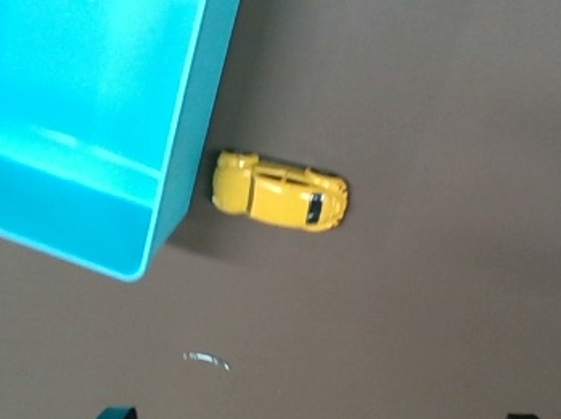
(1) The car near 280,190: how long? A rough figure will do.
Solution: approx. 108mm
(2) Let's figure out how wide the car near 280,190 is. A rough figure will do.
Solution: approx. 48mm
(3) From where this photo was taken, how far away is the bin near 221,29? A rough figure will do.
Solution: approx. 425mm
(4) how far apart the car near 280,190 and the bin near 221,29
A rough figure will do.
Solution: approx. 123mm
